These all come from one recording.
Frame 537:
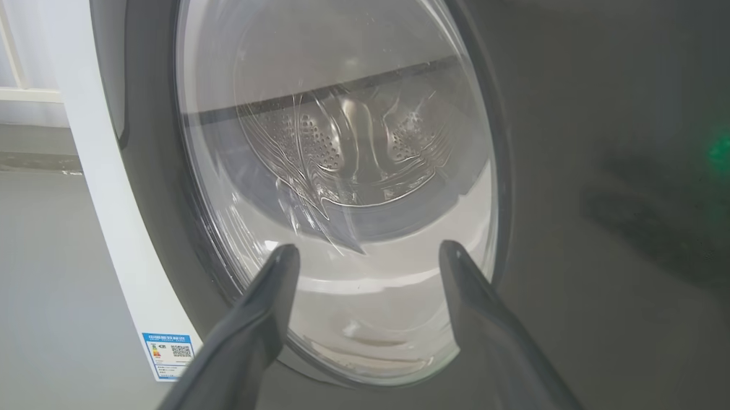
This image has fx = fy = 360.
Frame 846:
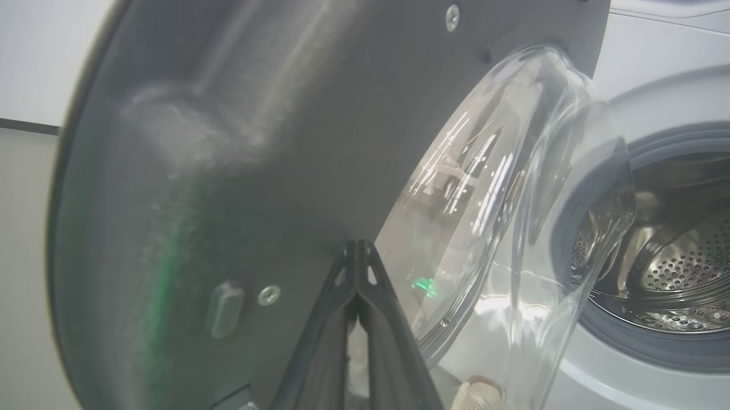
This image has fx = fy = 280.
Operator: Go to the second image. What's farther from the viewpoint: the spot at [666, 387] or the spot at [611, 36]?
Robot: The spot at [666, 387]
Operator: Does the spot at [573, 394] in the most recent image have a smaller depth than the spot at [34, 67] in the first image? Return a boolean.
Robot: True
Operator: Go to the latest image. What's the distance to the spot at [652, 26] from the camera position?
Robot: About 11.2 inches
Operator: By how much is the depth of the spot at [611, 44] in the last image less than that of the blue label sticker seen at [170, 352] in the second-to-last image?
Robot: 8.6 inches
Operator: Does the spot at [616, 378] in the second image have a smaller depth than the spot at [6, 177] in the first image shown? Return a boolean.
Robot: True
